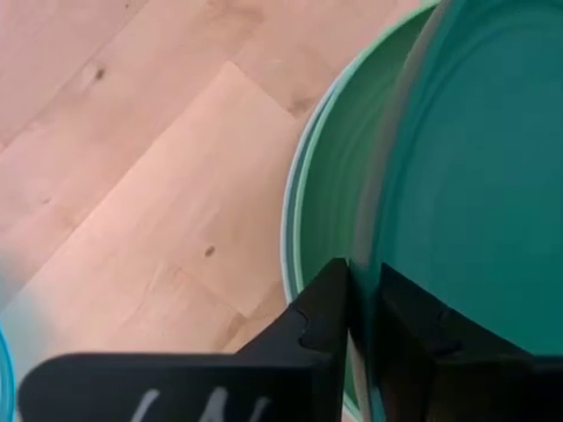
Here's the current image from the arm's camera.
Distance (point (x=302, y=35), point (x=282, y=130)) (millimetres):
51
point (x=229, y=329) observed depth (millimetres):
198
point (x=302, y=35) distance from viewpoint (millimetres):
200
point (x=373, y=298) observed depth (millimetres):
87
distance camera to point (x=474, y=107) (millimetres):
114
